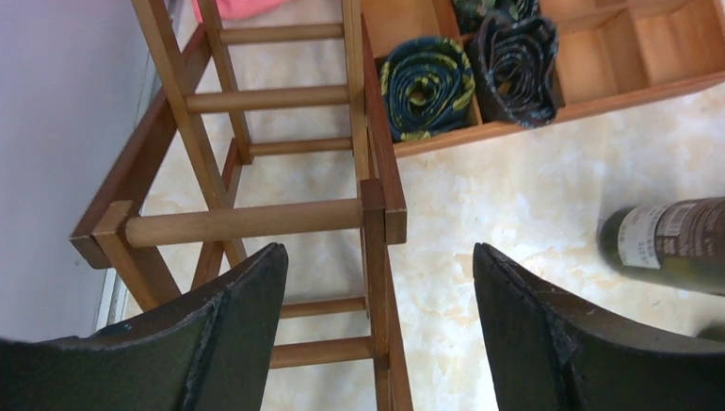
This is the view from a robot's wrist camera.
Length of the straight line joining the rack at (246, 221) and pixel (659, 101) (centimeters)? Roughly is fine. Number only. 44
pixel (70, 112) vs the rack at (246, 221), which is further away pixel (70, 112)
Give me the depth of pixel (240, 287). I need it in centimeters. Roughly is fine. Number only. 10
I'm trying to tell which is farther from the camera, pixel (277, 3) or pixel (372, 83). pixel (277, 3)
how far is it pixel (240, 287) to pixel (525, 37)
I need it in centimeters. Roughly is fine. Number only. 35
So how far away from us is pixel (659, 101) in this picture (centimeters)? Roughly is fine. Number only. 40
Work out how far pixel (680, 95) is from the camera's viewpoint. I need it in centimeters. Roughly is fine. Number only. 40
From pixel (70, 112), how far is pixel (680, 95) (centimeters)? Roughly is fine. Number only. 58
